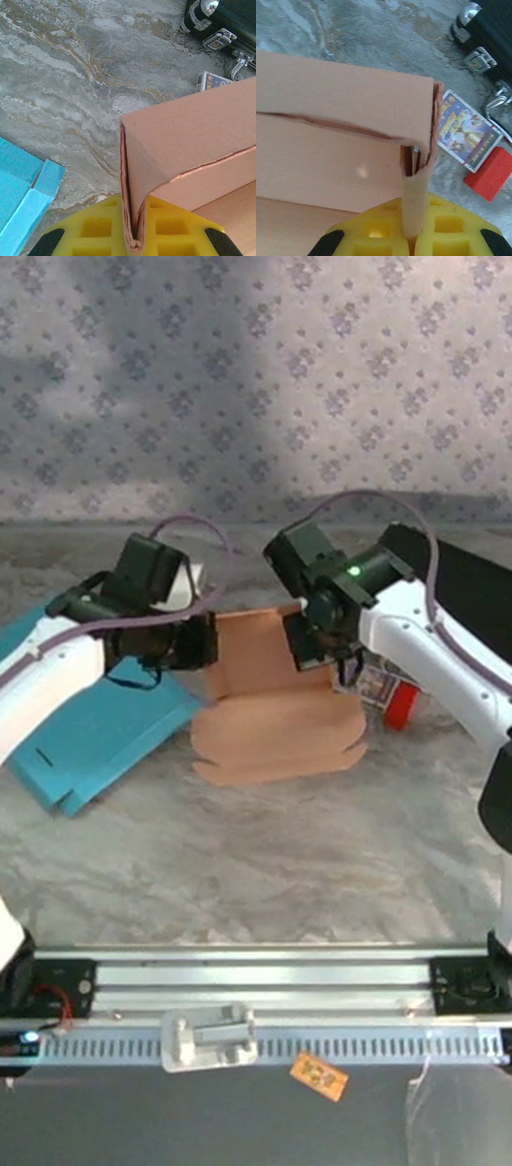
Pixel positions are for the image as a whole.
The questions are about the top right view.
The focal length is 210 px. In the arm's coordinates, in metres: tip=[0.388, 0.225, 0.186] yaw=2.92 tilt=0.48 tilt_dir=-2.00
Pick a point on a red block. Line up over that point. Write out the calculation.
Red block: pixel (491, 172)
Spot straight below the gripper: (396, 159)
Offset right in the picture ~ 0.108 m
Offset up in the picture ~ -0.016 m
Picture right, in the arm's axes = (cos(yaw), sin(yaw)) = (cos(2.92), sin(2.92)) = (-0.976, 0.220)
Picture up, in the arm's axes = (-sin(yaw), cos(yaw)) = (-0.220, -0.976)
Move = offset right * picture right + offset up * picture up = 0.108 * (-0.976, 0.220) + (-0.016) * (-0.220, -0.976) = (-0.102, 0.039) m
Goal = tip + move = (0.388, 0.225) + (-0.102, 0.039) = (0.286, 0.264) m
Distance to move = sqrt((-0.102)**2 + 0.039**2) = 0.109 m
Lined up to begin with (within 0.02 m)? 0.109 >= 0.02, so no
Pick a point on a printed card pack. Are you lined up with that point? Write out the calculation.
Printed card pack: pixel (468, 129)
Spot straight below the gripper: (396, 159)
Offset right in the picture ~ 0.085 m
Offset up in the picture ~ 0.034 m
Picture right, in the arm's axes = (cos(yaw), sin(yaw)) = (cos(2.92), sin(2.92)) = (-0.976, 0.220)
Picture up, in the arm's axes = (-sin(yaw), cos(yaw)) = (-0.220, -0.976)
Move = offset right * picture right + offset up * picture up = 0.085 * (-0.976, 0.220) + 0.034 * (-0.220, -0.976) = (-0.090, -0.014) m
Goal = tip + move = (0.388, 0.225) + (-0.090, -0.014) = (0.298, 0.211) m
Distance to move = sqrt((-0.090)**2 + (-0.014)**2) = 0.091 m
Lined up (within 0.02 m)? 0.091 >= 0.02, so no
